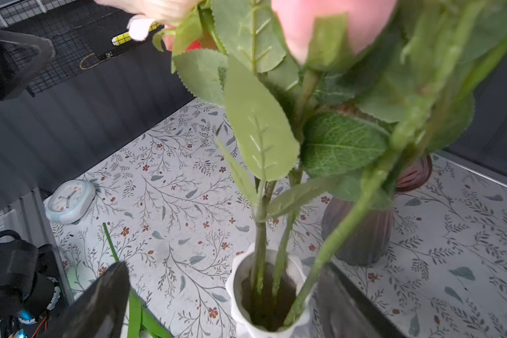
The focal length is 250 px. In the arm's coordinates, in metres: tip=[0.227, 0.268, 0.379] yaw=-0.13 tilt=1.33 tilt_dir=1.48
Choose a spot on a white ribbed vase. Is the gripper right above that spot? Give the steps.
White ribbed vase: pixel (269, 333)
Going straight down, the gripper lands: below the image
Gap right in the image ≈ 0.016 m
Gap up in the image ≈ 0.009 m
Image right, in the arm's axes = (cos(yaw), sin(yaw)) = (cos(-0.13), sin(-0.13)) = (0.992, -0.130)
Image up, in the arm's axes = (-sin(yaw), cos(yaw)) = (0.130, 0.992)
Move = gap right × image right + gap up × image up = 0.016 × (0.992, -0.130) + 0.009 × (0.130, 0.992) = (0.017, 0.007) m
Target = tip + move = (0.227, 0.268) + (0.017, 0.007) = (0.244, 0.275) m
Length of the move = √(0.017² + 0.007²) = 0.018 m
Lined up (within 0.02 m)? 0.018 < 0.02, so yes
